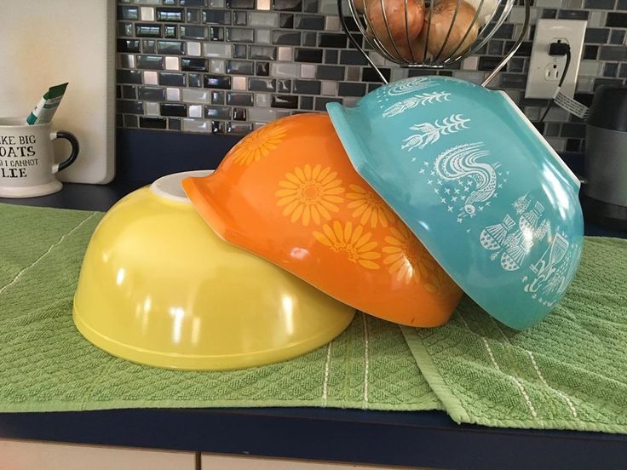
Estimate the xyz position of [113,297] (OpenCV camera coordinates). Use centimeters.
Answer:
(-18, 6, 51)

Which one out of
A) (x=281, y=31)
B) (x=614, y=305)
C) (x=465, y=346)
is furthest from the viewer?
(x=281, y=31)

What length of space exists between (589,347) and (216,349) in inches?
14.6

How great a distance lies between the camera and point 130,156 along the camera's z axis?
106 cm

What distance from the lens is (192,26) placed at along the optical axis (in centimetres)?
99

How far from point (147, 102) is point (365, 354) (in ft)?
2.32

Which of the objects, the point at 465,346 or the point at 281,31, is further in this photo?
the point at 281,31

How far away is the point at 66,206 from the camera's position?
3.10ft

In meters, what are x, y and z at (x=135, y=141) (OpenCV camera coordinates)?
(-0.33, -0.17, 1.05)

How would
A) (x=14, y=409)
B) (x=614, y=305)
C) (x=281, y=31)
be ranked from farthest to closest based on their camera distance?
(x=281, y=31)
(x=614, y=305)
(x=14, y=409)

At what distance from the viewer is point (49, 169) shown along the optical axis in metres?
1.00

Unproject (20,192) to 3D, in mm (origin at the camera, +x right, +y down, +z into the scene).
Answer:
(-503, -74, 968)

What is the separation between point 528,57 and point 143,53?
0.68 metres

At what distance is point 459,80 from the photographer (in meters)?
0.56

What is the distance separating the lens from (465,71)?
0.98 metres

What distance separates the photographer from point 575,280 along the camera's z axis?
729 millimetres

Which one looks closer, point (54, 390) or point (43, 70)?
point (54, 390)

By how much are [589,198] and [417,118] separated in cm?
57

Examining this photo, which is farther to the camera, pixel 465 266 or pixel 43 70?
pixel 43 70

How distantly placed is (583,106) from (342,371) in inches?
27.7

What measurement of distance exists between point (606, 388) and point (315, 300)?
10.6 inches

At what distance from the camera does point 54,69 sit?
3.29 ft

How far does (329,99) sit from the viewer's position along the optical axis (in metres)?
1.01
